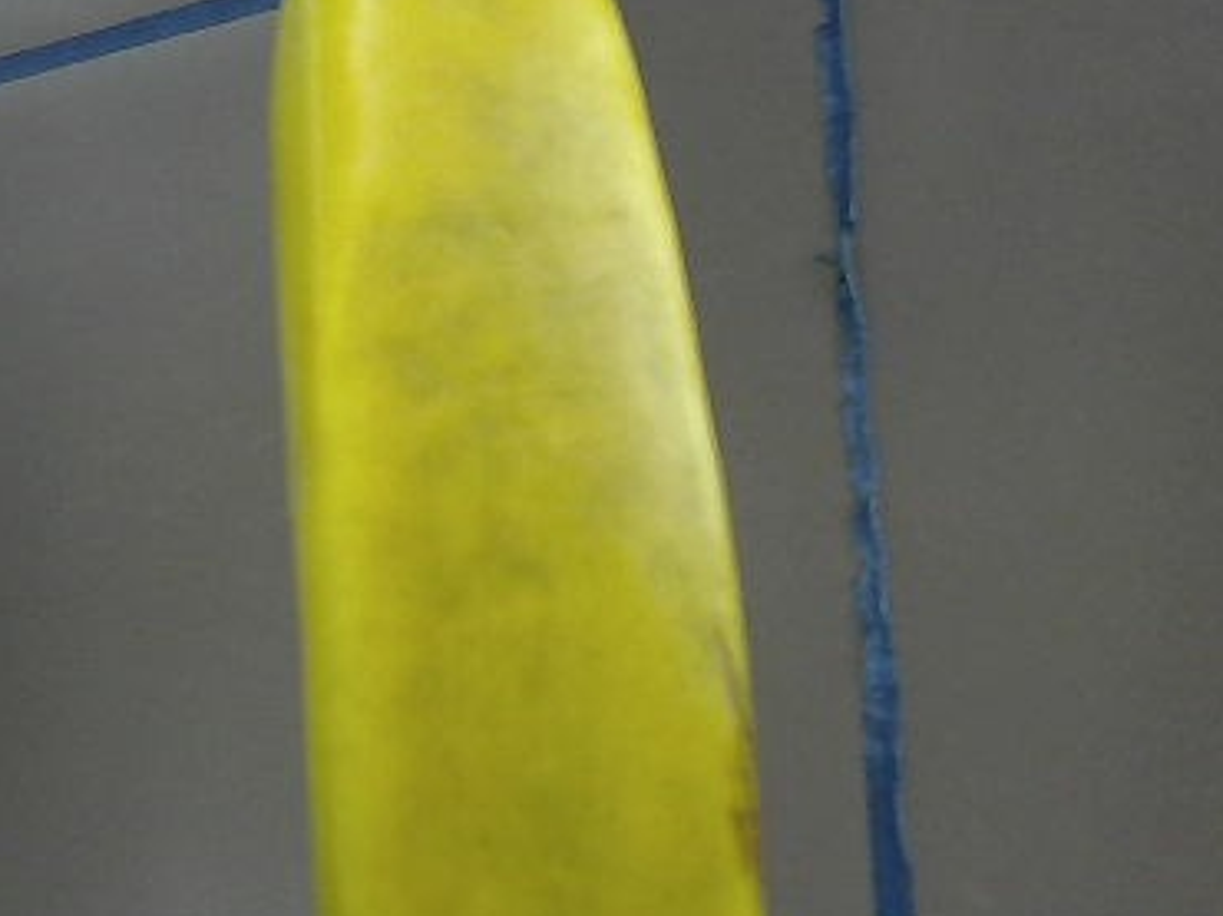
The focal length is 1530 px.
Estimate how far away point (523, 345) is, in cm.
11.1
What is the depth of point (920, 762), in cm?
37.2
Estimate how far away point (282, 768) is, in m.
0.482
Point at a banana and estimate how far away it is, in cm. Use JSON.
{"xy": [533, 752], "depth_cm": 10.6}
